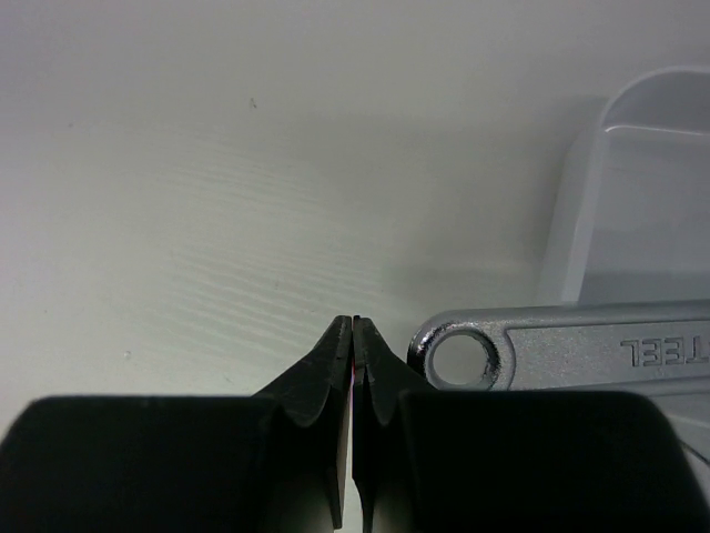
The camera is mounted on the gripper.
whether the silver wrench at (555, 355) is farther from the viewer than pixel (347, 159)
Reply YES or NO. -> NO
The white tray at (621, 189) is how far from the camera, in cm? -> 15.4cm
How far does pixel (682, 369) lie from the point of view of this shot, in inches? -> 5.8in
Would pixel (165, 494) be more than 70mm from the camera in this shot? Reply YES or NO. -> NO
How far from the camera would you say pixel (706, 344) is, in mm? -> 147mm
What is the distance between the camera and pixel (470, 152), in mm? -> 168mm
